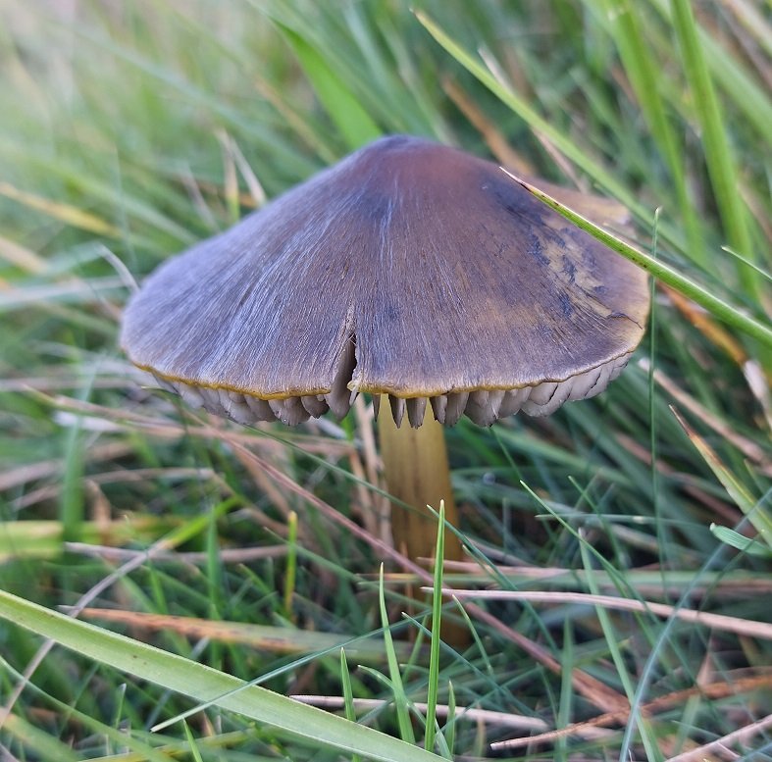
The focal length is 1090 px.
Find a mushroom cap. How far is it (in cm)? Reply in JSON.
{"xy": [392, 296], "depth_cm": 9.4}
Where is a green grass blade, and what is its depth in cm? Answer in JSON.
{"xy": [436, 634], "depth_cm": 9.0}
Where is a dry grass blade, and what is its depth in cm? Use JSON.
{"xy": [242, 633], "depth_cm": 10.7}
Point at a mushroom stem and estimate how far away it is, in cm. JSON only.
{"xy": [417, 484], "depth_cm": 11.8}
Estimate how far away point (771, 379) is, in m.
0.116
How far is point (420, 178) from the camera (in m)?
0.103
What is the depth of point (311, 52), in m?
0.126
